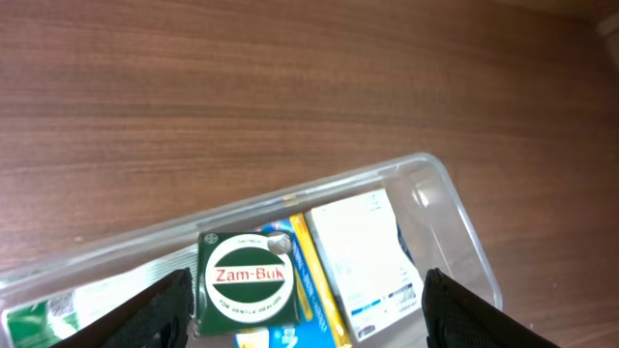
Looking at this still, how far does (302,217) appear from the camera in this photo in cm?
26.2

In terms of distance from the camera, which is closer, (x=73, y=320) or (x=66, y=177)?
(x=73, y=320)

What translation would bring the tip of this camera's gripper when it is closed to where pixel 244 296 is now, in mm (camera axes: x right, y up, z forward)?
(-42, -44, 105)

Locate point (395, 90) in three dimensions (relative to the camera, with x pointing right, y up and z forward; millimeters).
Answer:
(106, 106, 392)

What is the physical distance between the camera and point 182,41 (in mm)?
319

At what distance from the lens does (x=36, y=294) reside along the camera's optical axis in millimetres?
219

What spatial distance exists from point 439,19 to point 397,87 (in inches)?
6.52

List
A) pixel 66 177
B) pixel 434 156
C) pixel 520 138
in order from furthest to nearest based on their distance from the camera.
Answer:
pixel 520 138, pixel 434 156, pixel 66 177

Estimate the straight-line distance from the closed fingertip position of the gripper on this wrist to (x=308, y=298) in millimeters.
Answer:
156

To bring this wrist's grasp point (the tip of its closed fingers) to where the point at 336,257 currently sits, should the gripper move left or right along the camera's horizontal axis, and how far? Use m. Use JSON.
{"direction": "right", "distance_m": 0.022}

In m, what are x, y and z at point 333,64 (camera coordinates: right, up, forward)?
(0.027, 0.132, 0.374)

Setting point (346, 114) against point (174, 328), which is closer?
point (174, 328)

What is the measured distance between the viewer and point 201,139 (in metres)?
0.293

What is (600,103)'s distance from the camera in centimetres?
54.1

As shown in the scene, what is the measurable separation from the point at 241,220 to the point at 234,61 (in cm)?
17.0

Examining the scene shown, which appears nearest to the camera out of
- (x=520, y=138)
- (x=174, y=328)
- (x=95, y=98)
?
(x=174, y=328)

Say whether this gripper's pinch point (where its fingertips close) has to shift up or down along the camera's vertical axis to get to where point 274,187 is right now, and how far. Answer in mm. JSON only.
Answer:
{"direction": "up", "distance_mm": 22}

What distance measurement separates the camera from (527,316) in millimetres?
348

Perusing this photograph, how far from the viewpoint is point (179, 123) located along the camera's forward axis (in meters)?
0.291

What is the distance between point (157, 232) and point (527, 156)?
1.543 feet

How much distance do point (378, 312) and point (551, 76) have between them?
1.703 feet

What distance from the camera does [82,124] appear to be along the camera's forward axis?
10.40 inches

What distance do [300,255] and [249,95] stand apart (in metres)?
0.173

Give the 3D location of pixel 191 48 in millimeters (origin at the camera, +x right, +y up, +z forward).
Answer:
(-122, 129, 320)

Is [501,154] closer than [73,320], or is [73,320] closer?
[73,320]

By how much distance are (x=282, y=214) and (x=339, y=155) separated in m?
0.091

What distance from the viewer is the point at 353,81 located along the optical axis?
375mm
